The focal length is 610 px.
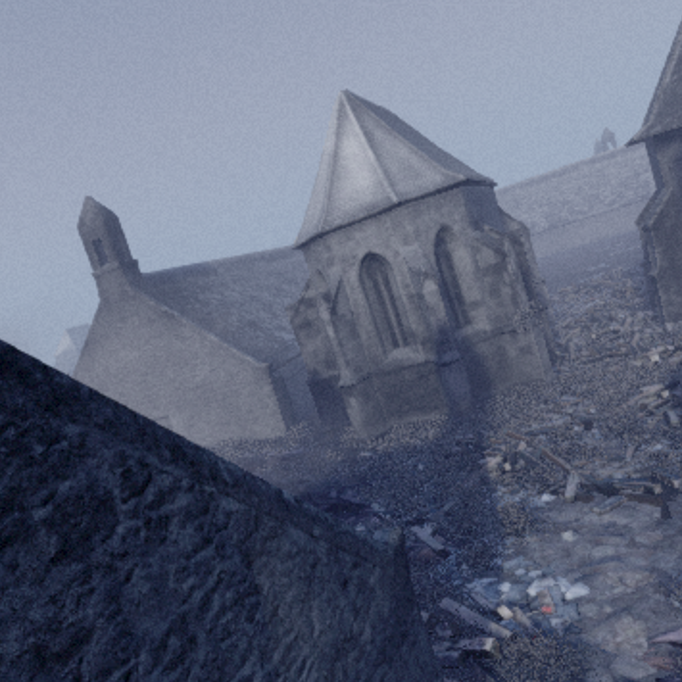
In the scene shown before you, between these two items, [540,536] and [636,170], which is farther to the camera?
[636,170]

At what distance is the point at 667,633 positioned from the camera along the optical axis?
8.78 metres

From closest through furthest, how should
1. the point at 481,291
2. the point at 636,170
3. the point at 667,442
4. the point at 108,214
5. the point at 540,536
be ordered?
the point at 540,536
the point at 667,442
the point at 481,291
the point at 108,214
the point at 636,170

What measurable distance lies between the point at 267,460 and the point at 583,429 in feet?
35.3

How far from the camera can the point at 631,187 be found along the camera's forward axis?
232 ft

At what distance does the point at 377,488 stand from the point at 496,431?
14.4ft

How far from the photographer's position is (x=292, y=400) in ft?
95.4

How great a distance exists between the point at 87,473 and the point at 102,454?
6.2 inches

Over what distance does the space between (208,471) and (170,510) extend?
484 millimetres

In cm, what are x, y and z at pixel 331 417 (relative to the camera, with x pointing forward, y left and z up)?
(2455, 46, -313)

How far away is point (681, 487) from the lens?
491 inches

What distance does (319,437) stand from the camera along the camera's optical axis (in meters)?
24.9

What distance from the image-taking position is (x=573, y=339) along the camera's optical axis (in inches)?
1007

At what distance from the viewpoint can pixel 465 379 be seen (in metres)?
20.2

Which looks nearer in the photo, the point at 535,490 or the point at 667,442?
the point at 535,490

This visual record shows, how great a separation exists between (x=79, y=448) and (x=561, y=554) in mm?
10411

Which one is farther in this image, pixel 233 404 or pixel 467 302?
pixel 233 404

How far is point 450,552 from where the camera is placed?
41.2 ft

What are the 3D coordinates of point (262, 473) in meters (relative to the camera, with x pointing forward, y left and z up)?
(21.14, 2.81, -4.68)

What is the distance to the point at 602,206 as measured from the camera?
233ft

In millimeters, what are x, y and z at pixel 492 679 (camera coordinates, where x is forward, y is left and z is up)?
(8074, -1971, -4464)

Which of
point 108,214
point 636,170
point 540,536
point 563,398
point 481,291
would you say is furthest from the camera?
point 636,170

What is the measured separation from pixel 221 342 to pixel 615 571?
2004 centimetres
